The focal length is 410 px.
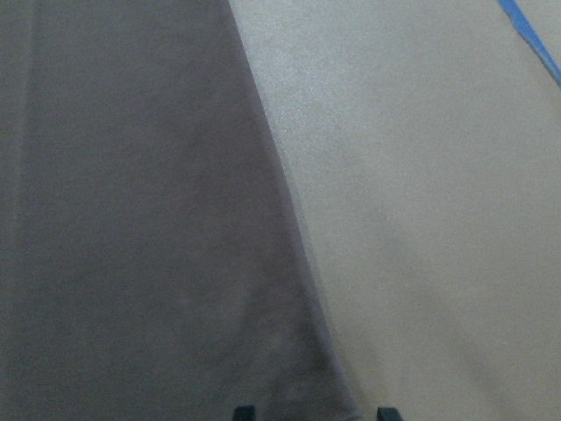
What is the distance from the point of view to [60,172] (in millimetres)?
199

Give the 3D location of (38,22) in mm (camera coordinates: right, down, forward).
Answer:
(-142, -109, 235)

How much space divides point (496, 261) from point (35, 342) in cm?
20.3

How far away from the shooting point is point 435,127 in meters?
0.21

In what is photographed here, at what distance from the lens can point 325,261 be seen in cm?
18.2

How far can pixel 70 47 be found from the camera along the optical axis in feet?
0.75

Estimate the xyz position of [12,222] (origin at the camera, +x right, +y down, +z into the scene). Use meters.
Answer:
(-0.126, 0.006, 0.189)

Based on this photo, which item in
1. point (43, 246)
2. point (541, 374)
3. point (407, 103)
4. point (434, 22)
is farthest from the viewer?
point (434, 22)

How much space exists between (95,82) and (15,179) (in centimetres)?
6.5

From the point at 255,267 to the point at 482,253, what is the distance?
10.3cm

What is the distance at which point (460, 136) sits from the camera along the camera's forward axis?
0.675 feet

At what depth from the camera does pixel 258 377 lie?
0.16m

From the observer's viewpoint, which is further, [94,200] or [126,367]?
[94,200]

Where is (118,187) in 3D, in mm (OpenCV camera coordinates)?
(-78, -11, 195)

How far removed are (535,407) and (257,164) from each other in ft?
0.51

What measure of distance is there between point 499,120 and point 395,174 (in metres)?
0.07

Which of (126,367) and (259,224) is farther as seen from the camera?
(259,224)

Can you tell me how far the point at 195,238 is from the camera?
0.19 m

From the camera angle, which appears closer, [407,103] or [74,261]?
[74,261]

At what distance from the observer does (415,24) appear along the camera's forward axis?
0.23 metres

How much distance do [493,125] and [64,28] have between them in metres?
0.24

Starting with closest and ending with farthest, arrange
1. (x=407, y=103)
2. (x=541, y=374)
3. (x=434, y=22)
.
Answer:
(x=541, y=374) < (x=407, y=103) < (x=434, y=22)

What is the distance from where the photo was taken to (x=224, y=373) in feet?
0.54
